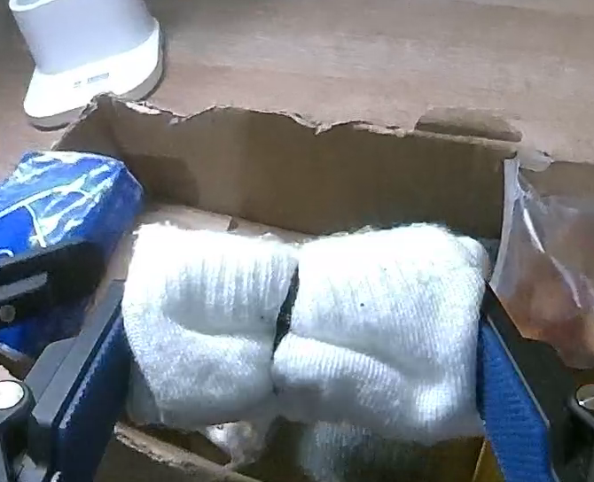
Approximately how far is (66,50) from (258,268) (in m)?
0.302

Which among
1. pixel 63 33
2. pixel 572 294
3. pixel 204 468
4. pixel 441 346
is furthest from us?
pixel 63 33

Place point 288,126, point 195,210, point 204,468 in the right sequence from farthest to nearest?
point 195,210
point 288,126
point 204,468

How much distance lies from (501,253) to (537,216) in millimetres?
17

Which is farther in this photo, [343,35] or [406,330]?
[343,35]

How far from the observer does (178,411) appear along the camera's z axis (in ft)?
0.339

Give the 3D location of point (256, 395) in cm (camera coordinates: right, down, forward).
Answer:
(-0.8, 3.1, 10.6)

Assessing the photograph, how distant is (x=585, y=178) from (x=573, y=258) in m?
0.027

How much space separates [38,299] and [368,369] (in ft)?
0.291

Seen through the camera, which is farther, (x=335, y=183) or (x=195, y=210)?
(x=195, y=210)

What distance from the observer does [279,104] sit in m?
0.308

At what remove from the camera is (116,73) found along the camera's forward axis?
33.5cm

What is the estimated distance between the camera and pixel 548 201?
0.511ft

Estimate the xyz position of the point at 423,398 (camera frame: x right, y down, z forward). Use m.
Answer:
(0.023, 0.030, 0.099)

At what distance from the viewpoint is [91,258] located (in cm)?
15.4

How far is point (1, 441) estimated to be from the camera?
67 millimetres

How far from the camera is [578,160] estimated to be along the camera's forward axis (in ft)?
0.512

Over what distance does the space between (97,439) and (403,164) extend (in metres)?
0.137

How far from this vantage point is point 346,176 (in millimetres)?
202

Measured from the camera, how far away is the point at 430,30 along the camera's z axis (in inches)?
12.75

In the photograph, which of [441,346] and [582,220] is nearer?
[441,346]

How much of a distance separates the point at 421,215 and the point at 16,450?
163mm

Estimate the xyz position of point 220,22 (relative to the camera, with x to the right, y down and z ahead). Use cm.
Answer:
(-5.7, -15.8, 37.4)
